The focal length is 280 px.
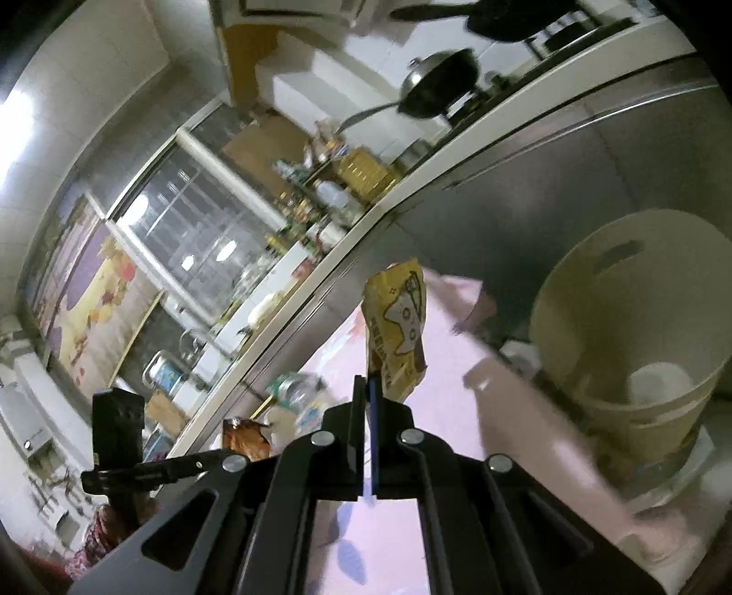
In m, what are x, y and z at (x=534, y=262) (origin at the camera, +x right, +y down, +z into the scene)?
(0.373, -0.114, 0.546)

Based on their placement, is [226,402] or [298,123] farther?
[298,123]

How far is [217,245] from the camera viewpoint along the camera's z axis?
142.4 cm

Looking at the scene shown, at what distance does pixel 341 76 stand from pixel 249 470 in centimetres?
146.1

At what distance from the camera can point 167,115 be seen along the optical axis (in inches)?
45.26

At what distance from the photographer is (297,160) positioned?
1358mm

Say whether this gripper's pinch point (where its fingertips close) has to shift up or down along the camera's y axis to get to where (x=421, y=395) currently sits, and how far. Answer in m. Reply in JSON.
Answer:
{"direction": "down", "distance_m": 0.035}

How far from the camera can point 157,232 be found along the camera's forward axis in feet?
4.34

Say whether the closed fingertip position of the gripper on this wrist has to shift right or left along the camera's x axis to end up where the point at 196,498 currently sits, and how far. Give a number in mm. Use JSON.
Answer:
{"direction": "left", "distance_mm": 44}

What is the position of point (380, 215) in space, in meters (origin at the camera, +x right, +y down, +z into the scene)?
(0.043, -0.332, 0.912)

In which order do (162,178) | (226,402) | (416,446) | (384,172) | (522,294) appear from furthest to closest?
(162,178), (384,172), (226,402), (522,294), (416,446)

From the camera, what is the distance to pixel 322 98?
41.54 inches

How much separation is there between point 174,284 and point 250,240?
530 mm

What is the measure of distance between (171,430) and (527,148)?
6.292ft

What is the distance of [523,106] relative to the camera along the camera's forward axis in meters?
0.27

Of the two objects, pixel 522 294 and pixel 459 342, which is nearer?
pixel 459 342

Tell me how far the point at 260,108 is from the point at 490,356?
1919mm

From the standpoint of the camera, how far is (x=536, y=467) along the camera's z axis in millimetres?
114

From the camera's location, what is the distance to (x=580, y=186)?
11.97 inches

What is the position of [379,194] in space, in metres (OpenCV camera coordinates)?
(0.048, -0.500, 1.111)

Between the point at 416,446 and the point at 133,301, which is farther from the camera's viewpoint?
the point at 133,301

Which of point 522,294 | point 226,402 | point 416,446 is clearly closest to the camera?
point 416,446

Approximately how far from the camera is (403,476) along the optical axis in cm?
6.9

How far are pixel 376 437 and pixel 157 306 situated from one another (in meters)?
1.70

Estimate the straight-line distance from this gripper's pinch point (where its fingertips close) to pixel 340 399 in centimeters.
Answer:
24.5

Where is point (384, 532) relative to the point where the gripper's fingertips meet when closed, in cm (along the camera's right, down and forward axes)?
(1.1, 12.0, 2.8)

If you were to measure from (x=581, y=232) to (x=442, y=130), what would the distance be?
0.94 m
